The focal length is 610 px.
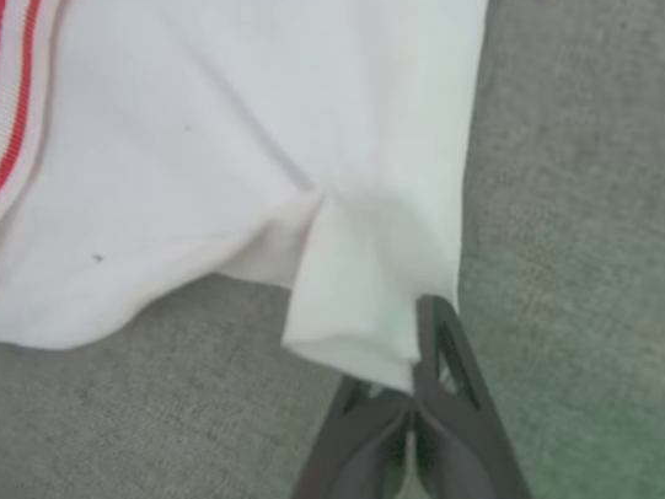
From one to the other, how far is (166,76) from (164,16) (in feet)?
0.042

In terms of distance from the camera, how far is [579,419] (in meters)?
0.106

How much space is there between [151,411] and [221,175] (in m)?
0.052

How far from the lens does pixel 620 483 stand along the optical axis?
10.4 centimetres

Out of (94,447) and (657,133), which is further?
(94,447)

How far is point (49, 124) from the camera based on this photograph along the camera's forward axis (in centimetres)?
13.1

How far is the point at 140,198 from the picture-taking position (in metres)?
0.125

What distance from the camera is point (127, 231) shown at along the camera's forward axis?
0.411 ft

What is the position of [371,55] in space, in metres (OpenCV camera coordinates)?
(0.007, -0.036, 0.112)

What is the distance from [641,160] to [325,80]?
0.200 feet

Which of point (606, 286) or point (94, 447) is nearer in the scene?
point (606, 286)

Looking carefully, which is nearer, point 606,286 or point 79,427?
point 606,286

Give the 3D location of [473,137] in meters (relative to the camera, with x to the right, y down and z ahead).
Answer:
(0.028, -0.022, 0.115)

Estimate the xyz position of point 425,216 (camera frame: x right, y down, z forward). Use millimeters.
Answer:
(17, -6, 107)

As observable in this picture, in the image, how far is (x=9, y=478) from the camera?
0.473 ft

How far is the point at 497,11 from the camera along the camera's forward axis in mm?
116

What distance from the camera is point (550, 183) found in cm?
11.1

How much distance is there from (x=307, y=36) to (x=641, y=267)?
7.6 cm

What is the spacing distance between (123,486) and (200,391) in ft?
0.088

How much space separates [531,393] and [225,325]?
61 millimetres

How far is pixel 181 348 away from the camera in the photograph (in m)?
0.130
